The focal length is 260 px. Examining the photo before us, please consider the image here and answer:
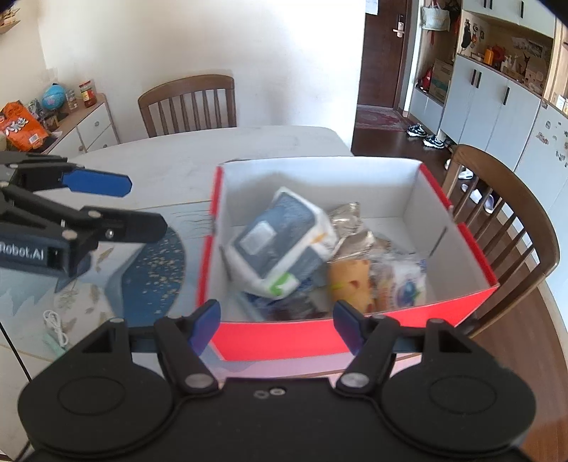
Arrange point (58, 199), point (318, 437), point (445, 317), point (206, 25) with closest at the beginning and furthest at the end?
point (318, 437)
point (445, 317)
point (58, 199)
point (206, 25)

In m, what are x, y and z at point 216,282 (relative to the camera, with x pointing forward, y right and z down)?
(0.243, -0.058, 0.037)

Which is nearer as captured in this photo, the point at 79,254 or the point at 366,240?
the point at 79,254

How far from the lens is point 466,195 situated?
0.63 metres

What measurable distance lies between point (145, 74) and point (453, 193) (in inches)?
84.43

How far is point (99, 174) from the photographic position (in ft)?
0.55

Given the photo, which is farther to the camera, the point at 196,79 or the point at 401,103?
the point at 401,103

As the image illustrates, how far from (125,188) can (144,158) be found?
0.44m

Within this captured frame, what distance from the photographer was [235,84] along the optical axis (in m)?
1.08

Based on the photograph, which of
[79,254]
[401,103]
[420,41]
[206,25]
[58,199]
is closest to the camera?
[79,254]

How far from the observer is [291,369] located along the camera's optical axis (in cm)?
25.6

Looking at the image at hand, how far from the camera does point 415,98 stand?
7.617 feet

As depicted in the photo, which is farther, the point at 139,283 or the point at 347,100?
the point at 347,100

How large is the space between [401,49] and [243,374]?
3275 mm

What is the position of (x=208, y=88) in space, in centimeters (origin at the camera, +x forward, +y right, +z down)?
(101.8, -31.9, -69.8)

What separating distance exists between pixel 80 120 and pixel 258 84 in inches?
33.60

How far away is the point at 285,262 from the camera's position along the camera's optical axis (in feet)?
0.94

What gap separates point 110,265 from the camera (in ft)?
1.14

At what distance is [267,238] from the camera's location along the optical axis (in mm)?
267

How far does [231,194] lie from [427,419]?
1.105ft

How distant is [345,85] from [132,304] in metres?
1.28

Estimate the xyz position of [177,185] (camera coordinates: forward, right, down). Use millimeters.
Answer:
(470, -192, -110)

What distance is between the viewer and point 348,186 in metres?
0.35
